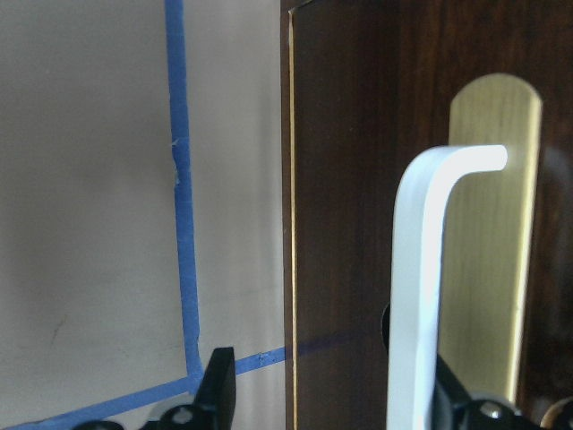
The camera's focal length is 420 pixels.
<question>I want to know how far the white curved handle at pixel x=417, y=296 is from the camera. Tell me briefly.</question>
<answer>12.3 centimetres, roughly.</answer>
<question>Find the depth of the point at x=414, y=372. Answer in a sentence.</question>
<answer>I'd estimate 12.7 centimetres.</answer>
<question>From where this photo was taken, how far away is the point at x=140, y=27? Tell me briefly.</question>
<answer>Approximately 21.4 centimetres.</answer>
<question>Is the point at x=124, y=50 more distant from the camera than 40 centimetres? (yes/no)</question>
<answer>no</answer>
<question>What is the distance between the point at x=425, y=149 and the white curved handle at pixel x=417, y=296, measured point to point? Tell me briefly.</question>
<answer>Approximately 6.5 centimetres.</answer>
